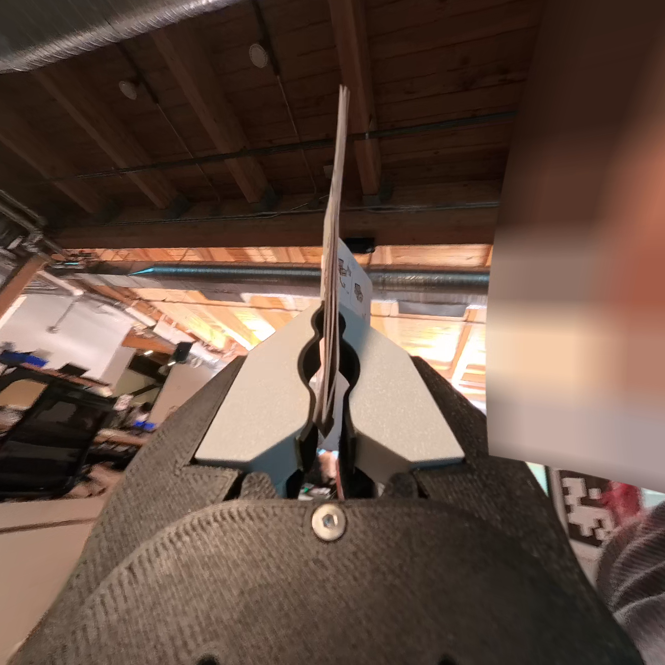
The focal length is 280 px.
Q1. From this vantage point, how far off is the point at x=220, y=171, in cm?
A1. 298.9 cm

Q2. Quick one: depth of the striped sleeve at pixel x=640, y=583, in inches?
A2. 8.1 in

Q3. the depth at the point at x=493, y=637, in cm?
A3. 3.8 cm

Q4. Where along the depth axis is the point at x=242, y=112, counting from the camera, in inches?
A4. 95.3 in

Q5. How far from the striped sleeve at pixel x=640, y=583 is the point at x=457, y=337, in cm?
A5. 503.1 cm

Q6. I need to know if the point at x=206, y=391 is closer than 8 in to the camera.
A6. yes

